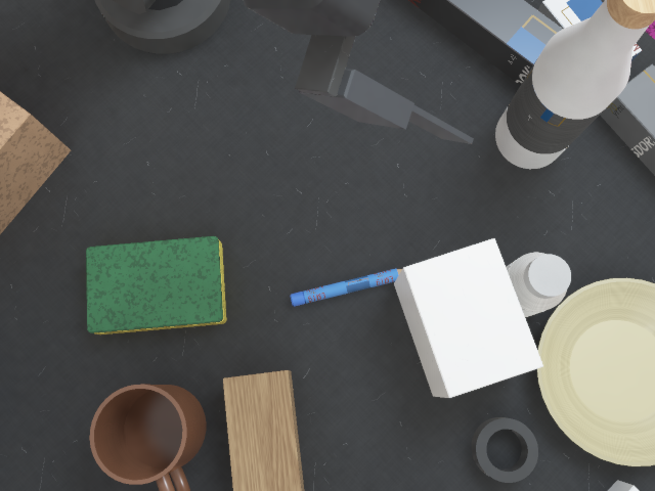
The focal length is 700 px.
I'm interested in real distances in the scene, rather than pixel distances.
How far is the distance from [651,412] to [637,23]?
320 millimetres

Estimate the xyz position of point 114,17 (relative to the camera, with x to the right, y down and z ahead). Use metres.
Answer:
(-0.183, -0.195, 0.596)

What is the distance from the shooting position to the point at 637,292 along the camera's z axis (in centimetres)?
56.2

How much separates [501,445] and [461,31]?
0.354 m

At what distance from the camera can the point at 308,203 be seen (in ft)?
1.963

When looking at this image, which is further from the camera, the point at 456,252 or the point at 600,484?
the point at 600,484

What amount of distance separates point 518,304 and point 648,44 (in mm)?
298

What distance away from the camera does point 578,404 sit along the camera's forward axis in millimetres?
557

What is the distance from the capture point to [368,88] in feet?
1.016

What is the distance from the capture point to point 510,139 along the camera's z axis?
1.883 feet

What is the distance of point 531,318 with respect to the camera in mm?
577

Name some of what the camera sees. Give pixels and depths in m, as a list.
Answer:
- sponge (155, 285): 0.561 m
- pen (345, 286): 0.573 m
- bottle (572, 83): 0.456 m
- box (466, 320): 0.495 m

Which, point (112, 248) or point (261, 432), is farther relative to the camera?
point (112, 248)

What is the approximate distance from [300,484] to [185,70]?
1.204 ft

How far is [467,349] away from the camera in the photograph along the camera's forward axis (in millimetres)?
491

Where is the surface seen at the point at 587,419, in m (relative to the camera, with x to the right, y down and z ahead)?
(0.206, 0.138, 0.552)

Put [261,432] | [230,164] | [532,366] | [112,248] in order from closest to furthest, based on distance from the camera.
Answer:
[532,366] < [261,432] < [112,248] < [230,164]

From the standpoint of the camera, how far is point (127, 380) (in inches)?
22.45
